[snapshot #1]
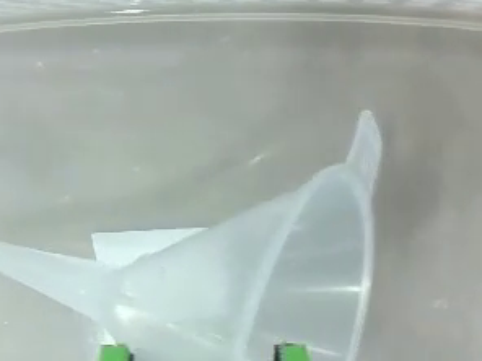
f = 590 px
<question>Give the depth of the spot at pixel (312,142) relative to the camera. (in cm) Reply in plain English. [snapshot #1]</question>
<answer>Around 18.9 centimeters.</answer>
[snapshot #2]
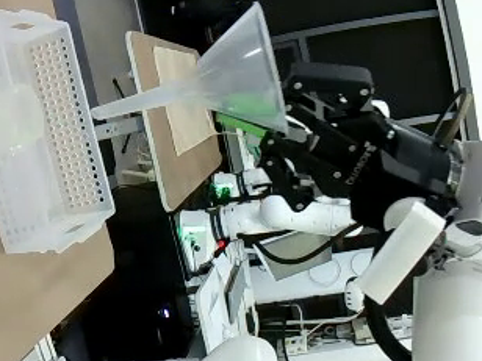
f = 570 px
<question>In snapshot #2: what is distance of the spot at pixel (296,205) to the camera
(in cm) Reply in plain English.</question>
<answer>The depth is 45.5 centimeters.</answer>
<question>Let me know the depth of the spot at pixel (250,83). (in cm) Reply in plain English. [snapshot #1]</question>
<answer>Approximately 18.7 centimeters.</answer>
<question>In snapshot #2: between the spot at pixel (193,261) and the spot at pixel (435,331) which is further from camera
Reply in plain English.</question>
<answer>That's the spot at pixel (193,261).</answer>
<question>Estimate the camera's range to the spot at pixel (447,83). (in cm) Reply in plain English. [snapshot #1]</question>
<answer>Approximately 17.6 centimeters.</answer>
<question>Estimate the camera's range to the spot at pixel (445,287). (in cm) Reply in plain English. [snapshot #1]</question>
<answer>Roughly 19.4 centimeters.</answer>
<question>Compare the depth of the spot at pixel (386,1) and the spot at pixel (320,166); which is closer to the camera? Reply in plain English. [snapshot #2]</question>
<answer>The closer one is the spot at pixel (320,166).</answer>
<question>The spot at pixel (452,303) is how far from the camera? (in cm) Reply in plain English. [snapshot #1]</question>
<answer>19.6 centimeters.</answer>
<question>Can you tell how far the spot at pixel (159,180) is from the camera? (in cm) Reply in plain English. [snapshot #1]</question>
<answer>20.2 centimeters or so.</answer>
